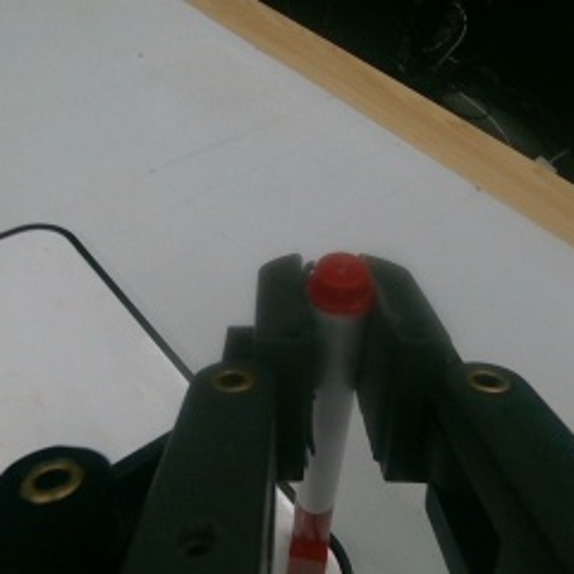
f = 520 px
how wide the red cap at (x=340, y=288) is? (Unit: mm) 11 mm
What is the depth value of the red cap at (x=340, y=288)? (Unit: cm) 8.8 cm
